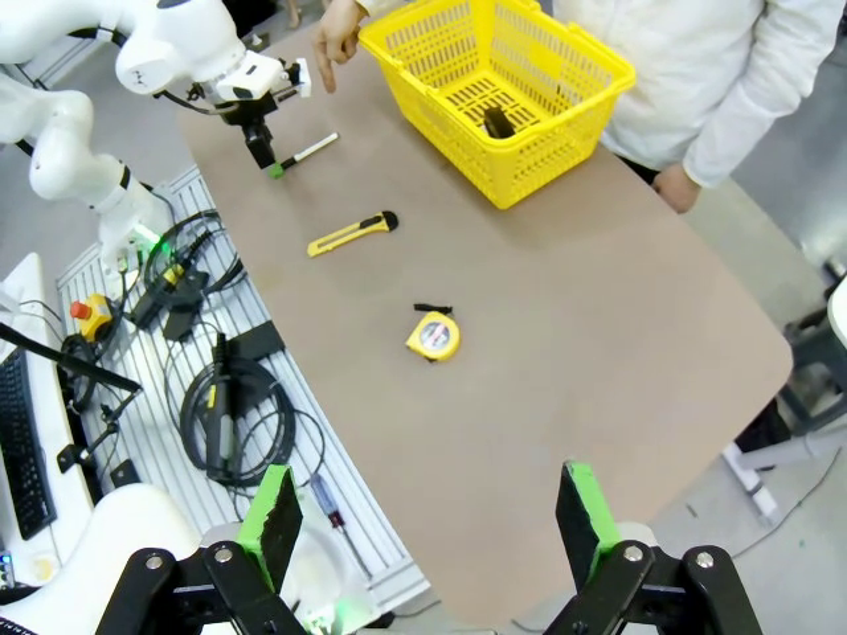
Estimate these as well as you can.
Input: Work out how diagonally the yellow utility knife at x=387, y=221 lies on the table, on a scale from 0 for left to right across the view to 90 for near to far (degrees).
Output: Roughly 18 deg
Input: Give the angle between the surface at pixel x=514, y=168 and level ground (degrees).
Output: Roughly 81 deg
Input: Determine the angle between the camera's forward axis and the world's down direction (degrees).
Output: Roughly 24 deg
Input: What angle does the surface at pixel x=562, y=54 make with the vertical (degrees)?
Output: Roughly 6 deg
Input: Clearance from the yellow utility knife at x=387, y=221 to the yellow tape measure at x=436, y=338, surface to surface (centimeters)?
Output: Roughly 13.0 cm
